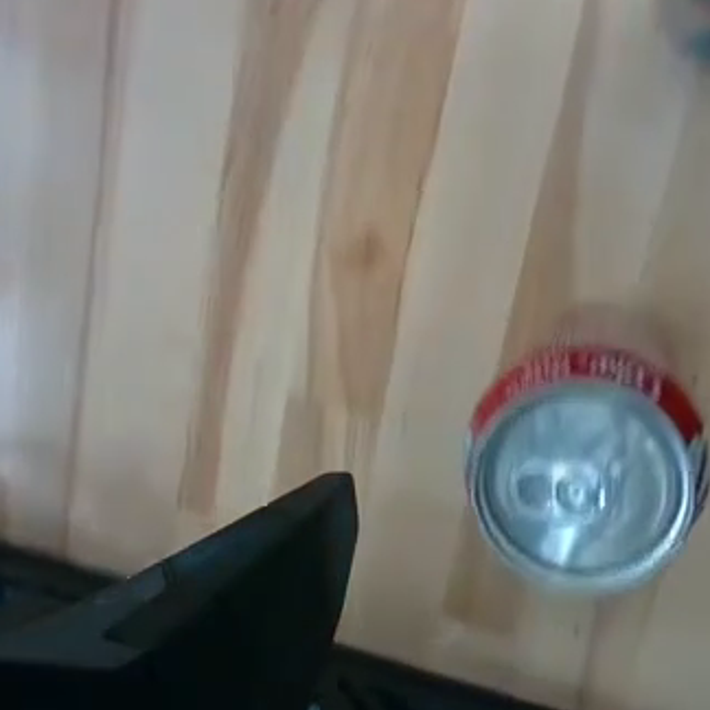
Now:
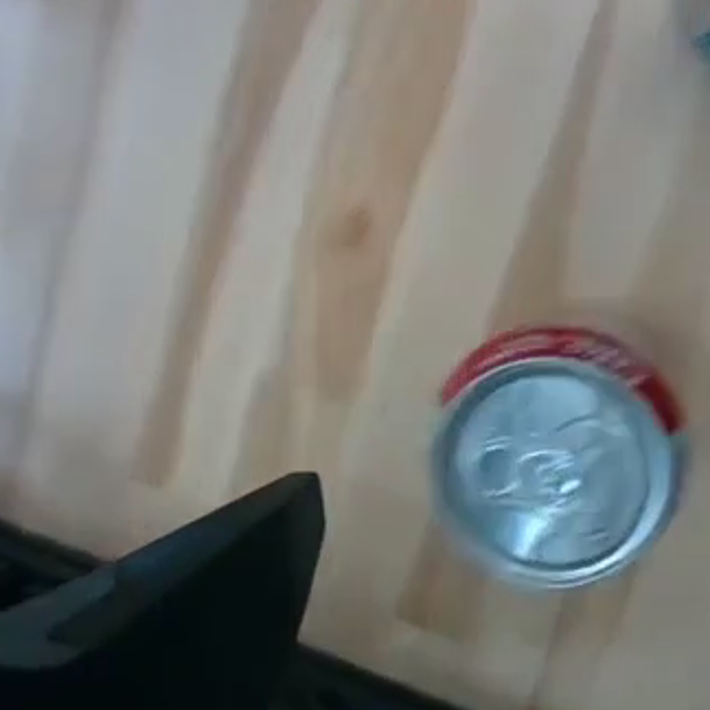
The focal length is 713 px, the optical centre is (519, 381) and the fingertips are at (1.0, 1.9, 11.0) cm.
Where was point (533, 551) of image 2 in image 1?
[570, 558]
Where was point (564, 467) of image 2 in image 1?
[592, 482]
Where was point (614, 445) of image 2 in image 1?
[637, 459]
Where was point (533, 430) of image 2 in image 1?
[562, 450]
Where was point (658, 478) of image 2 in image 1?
[680, 487]
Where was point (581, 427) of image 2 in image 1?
[606, 443]
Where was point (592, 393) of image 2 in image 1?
[614, 410]
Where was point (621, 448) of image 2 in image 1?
[644, 460]
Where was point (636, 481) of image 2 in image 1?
[660, 490]
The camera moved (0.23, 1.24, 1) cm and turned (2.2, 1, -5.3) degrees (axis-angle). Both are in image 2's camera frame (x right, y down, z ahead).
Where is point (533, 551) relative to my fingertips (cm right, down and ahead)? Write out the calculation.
In image 1: (570, 558)
Lens distortion: small
Corrected for the turn = (570, 558) rotated by (-2.2, -1, 5.3) degrees = (540, 591)
Shift in y = 591 - 551 = 40 px
Pixels from centre = 591 - 381 = 210 px
Depth = (focal length * move down - pixels from centre * move ahead) / shift = (713 * 1.24 - 210 * 1) / 40 = (884.12 - 210) / 40 = 674.12 / 40 = 16.9 cm
Right of the camera = (x - centre x) * depth / focal length = (533 - 519) * 16.9 / 713 = 0.3 cm
Down from the camera = (y - centre y) * depth / focal length = (551 - 381) * 16.9 / 713 = 4.0 cm
From the fingertips = (right, down, depth) - fingertips = (0.3, 4.0, 16.9) - (1.0, 1.9, 11.0) = (-0.7, 2.1, 5.9) cm
Between the fingers? no
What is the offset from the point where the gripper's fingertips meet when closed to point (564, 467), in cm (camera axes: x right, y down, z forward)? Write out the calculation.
In image 1: (592, 482)
Lens distortion: small
Corrected for the turn = (592, 482) rotated by (-2.2, -1, 5.3) degrees = (569, 516)
Shift in y = 516 - 467 = 49 px
Pixels from centre = 516 - 381 = 135 px
Depth = (focal length * move down - pixels from centre * move ahead) / shift = (713 * 1.24 - 135 * 1) / 49 = (884.12 - 135) / 49 = 749.12 / 49 = 15.3 cm
Right of the camera = (x - centre x) * depth / focal length = (564 - 519) * 15.3 / 713 = 1.0 cm
Down from the camera = (y - centre y) * depth / focal length = (467 - 381) * 15.3 / 713 = 1.8 cm
From the fingertips = (right, down, depth) - fingertips = (1.0, 1.8, 15.3) - (1.0, 1.9, 11.0) = (0.0, -0.1, 4.3) cm
Between the fingers? no
